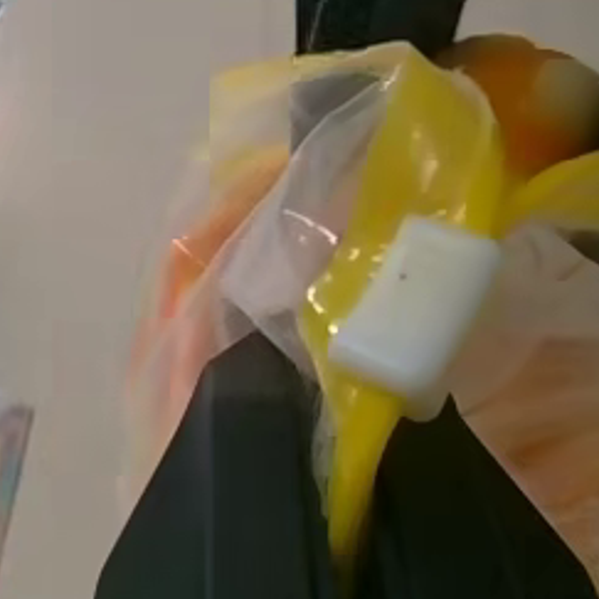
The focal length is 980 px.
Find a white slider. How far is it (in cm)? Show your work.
Position in the image: (398, 341)
Edge pixels: (380, 388), (446, 226)
Size in pixels = √((446 − 380)² + (388 − 226)²) = 175 px
Actual size ≈ 1.3 cm
Distance from the camera = focal length × actual size ÷ size in pixels = 980 × 1.3 ÷ 175 = 7.3 cm
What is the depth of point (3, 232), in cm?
56.2
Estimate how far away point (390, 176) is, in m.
0.077
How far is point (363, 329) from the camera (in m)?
0.069
